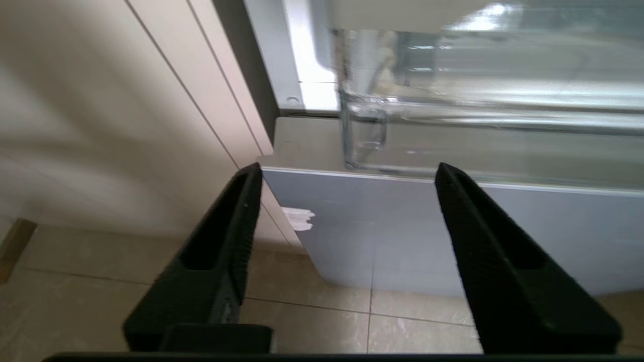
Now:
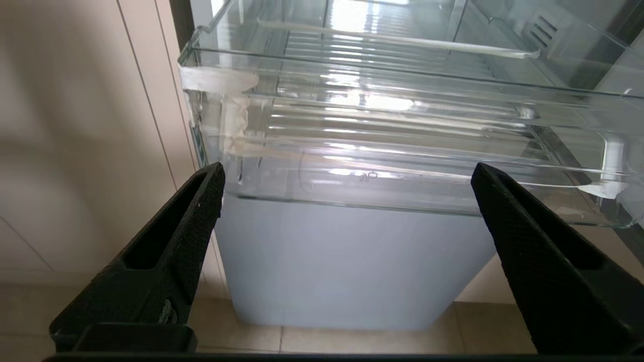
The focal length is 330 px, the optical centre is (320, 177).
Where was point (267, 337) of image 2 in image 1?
[356, 297]
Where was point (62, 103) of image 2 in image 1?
[94, 111]
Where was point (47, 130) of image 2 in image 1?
[91, 136]
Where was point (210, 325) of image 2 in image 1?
[297, 282]
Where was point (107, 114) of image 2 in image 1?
[150, 121]
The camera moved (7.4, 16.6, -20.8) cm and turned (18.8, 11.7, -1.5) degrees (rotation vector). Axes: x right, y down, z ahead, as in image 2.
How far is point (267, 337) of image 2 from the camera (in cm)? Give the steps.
Same point in image 1: (356, 297)
Lens distortion: small
Without the rotation = (356, 297) rotated by (-18.8, -11.7, 1.5) degrees = (283, 442)
Parallax in y = 442 - 337 = 105 px
Pixels from centre = 442 - 177 = 265 px
Depth = (focal length * move down - pixels from centre * move ahead) / parallax = (330 * 16.6 - 265 * (-20.8)) / 105 = (5478 - (-5512)) / 105 = 10990 / 105 = 104.7 cm
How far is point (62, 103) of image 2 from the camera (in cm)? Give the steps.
Same point in image 1: (94, 111)
Lens distortion: small
Without the rotation = (94, 111) rotated by (-18.8, -11.7, 1.5) degrees = (-17, 211)
Parallax in y = 211 - 103 = 108 px
Pixels from centre = 211 - 177 = 34 px
Depth = (focal length * move down - pixels from centre * move ahead) / parallax = (330 * 16.6 - 34 * (-20.8)) / 108 = (5478 - (-707.2)) / 108 = 6185.2 / 108 = 57.3 cm
